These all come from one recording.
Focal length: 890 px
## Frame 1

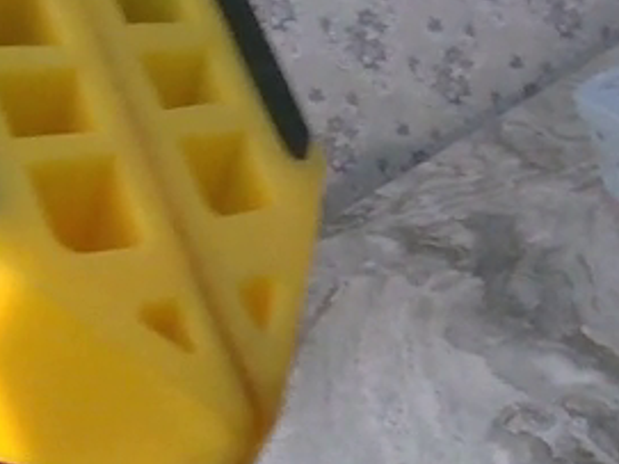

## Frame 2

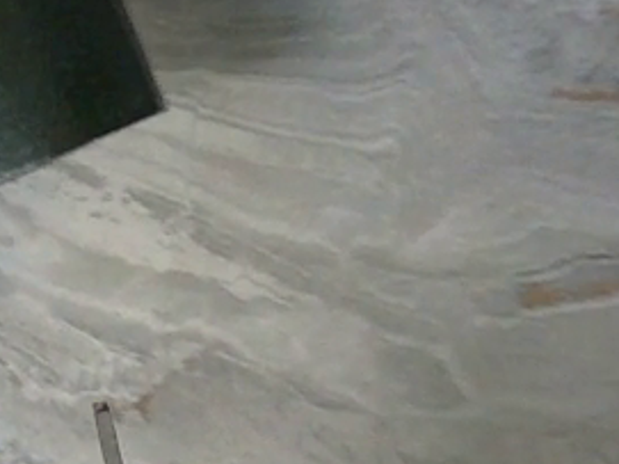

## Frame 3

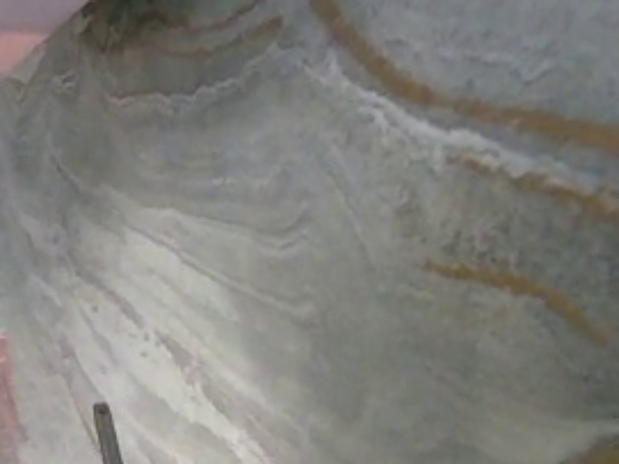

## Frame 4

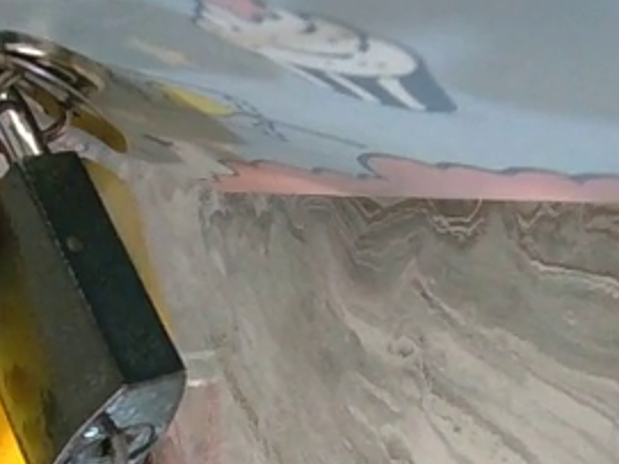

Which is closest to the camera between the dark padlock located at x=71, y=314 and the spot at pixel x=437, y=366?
the dark padlock located at x=71, y=314
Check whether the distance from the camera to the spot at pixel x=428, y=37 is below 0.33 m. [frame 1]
no
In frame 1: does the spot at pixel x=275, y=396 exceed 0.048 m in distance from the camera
yes
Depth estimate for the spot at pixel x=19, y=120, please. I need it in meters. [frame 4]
0.105 m
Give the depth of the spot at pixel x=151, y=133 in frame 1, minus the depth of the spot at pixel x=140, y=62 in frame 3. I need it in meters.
-0.033 m
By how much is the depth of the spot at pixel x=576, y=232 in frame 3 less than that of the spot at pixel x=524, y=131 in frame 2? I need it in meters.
0.044 m
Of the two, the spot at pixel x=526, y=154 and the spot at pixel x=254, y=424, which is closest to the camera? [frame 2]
the spot at pixel x=526, y=154
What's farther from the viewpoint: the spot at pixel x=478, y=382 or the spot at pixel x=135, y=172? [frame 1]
the spot at pixel x=478, y=382
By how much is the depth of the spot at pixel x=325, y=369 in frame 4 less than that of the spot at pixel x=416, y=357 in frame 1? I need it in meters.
0.248 m
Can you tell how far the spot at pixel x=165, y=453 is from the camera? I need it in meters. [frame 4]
0.522 m
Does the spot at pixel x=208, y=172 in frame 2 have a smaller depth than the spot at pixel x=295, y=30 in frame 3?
no
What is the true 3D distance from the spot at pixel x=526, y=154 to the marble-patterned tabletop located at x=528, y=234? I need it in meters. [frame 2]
0.009 m
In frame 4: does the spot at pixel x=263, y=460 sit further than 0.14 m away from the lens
yes
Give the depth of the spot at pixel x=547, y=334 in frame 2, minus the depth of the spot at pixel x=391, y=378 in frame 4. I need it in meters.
-0.123 m
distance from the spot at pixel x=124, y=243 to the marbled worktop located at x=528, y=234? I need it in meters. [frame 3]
0.094 m
